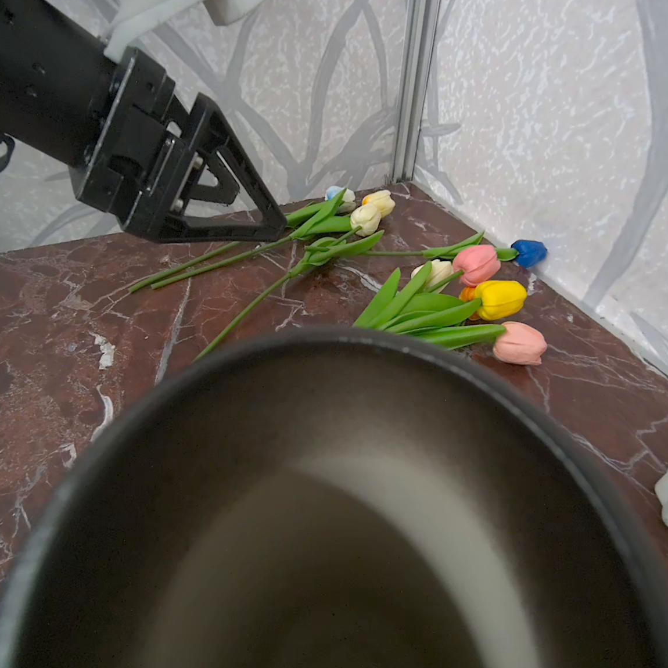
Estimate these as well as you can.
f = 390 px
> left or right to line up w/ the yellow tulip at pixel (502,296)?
right
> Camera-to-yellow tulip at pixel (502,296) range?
about 354 mm
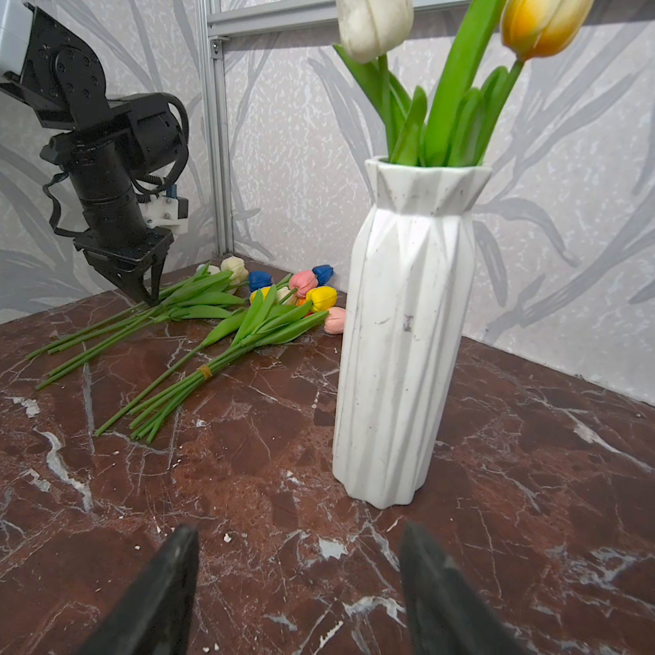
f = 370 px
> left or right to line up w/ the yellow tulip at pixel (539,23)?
right
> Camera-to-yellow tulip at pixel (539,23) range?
about 165 mm
